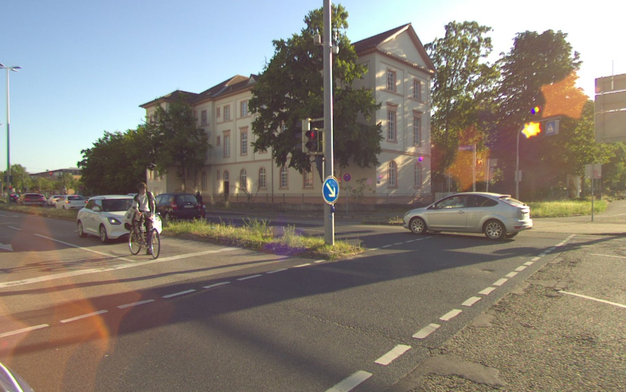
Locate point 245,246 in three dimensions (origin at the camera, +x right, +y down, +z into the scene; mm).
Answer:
(-1855, 1365, 11001)

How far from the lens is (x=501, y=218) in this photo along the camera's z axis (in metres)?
11.8

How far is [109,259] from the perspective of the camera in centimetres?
947

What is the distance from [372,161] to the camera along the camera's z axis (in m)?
29.5

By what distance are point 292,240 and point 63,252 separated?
20.5 feet

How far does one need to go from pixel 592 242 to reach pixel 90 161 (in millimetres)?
68352

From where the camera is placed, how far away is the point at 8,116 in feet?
139

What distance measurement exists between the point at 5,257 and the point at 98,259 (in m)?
2.89

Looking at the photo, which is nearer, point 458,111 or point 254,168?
point 458,111

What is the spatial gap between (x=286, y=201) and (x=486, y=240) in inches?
1119

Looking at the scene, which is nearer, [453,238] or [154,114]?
[453,238]

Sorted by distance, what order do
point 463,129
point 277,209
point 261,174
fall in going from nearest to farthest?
point 277,209, point 463,129, point 261,174

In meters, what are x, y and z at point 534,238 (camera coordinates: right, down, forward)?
(7.03, 1.30, 12.18)

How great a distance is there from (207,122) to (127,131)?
1835 centimetres

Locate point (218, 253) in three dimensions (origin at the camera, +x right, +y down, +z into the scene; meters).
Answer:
(-2.33, 1.38, 9.86)

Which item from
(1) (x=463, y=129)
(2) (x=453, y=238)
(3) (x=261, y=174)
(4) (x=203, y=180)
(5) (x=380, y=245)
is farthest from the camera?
(4) (x=203, y=180)

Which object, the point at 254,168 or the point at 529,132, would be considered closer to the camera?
the point at 529,132

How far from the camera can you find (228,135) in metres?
47.0

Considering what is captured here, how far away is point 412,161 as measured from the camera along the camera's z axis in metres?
35.2

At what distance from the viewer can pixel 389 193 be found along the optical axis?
1287 inches

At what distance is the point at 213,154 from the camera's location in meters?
48.8

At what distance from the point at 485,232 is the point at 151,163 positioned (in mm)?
42110

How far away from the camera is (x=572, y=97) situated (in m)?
33.7
